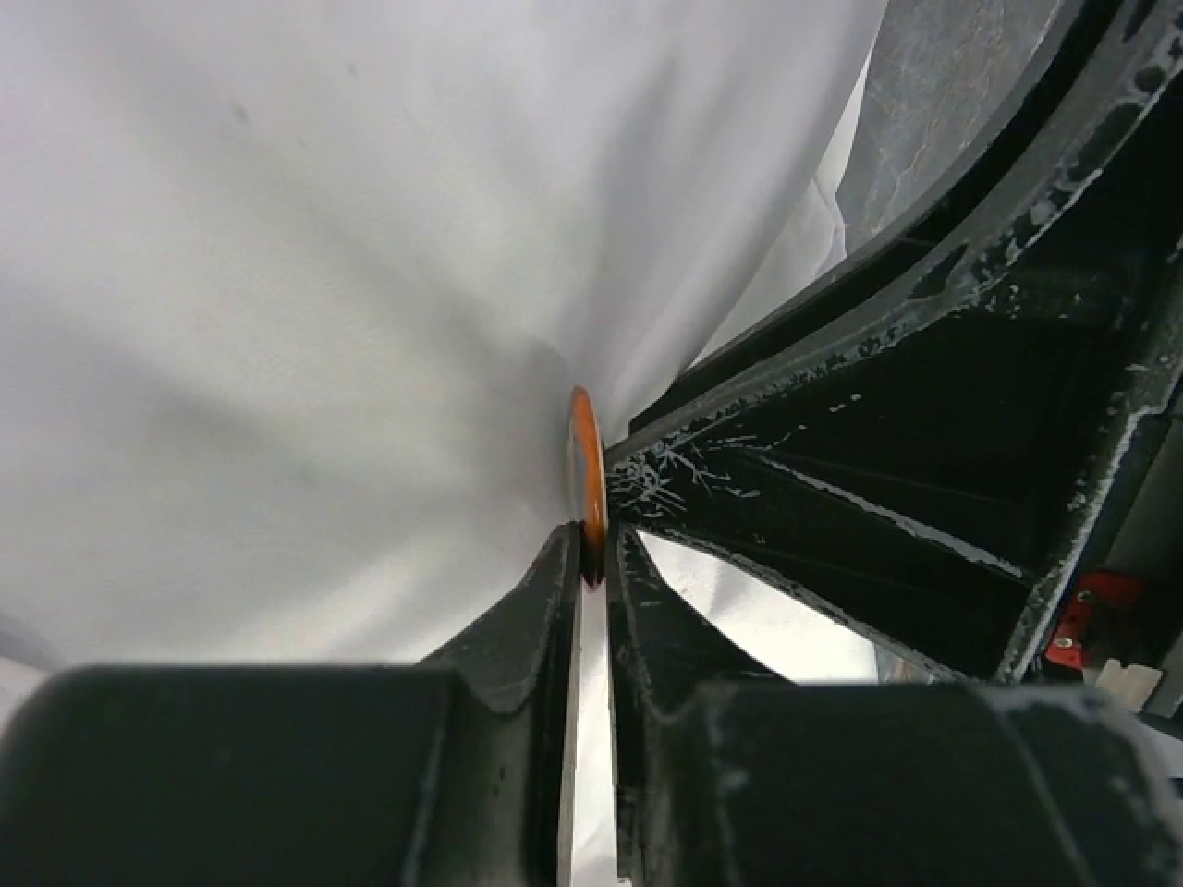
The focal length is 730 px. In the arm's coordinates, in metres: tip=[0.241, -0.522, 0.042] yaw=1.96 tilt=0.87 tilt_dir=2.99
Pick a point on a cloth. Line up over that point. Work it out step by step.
Cloth: at (326, 248)
Spot straight below the gripper: (548, 516)
Offset right in the image ≈ -0.046 m
Offset up in the image ≈ 0.058 m
Image right, in the arm's axes = (cos(yaw), sin(yaw)) = (cos(1.96), sin(1.96)) = (-0.379, 0.925)
Image up, in the arm's axes = (-sin(yaw), cos(yaw)) = (-0.925, -0.379)
Move = offset right * image right + offset up * image up = -0.046 * (-0.379, 0.925) + 0.058 * (-0.925, -0.379) = (-0.036, -0.065) m
Target = tip + move = (0.241, -0.522) + (-0.036, -0.065) = (0.205, -0.587) m
Length of the move = sqrt((-0.036)^2 + (-0.065)^2) = 0.074 m
Already lined up (within 0.02 m)? 0.074 >= 0.02, so no
